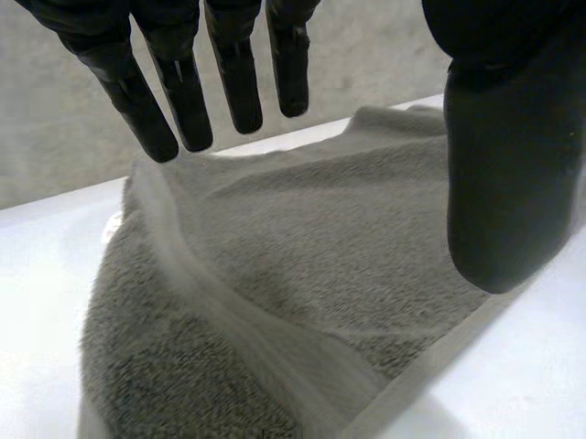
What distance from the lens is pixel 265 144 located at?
711 millimetres

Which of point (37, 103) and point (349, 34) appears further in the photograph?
point (349, 34)

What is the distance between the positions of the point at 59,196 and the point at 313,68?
1.770 ft

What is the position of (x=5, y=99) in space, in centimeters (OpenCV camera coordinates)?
(-45.9, -19.7, 56.7)

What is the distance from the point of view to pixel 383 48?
78.4 cm

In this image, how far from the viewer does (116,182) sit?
2.111ft

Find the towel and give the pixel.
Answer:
[302,264]

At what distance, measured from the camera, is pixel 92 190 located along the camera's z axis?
24.50 inches

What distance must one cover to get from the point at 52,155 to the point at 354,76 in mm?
607

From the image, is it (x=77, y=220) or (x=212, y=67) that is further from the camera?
(x=212, y=67)

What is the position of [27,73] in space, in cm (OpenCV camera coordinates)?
(-42.5, -23.8, 56.7)

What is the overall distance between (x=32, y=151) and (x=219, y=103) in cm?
33.0

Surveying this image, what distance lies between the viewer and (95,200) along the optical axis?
56.5 cm

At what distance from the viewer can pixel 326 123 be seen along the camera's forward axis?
786 mm

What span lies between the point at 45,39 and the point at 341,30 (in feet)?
1.74

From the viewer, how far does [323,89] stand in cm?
76.1

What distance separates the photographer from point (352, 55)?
2.501 ft

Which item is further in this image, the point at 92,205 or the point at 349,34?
the point at 349,34
